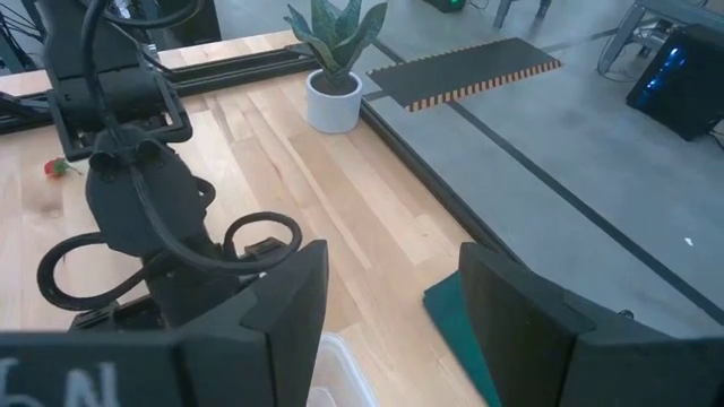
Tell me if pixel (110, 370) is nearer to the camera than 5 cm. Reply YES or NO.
YES.
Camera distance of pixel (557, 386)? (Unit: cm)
6 cm.
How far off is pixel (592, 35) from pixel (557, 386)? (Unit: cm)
414 cm.
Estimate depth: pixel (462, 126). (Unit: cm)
221 cm.
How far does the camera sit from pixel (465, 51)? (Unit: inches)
114 in.
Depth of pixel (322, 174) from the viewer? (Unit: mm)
580 mm.
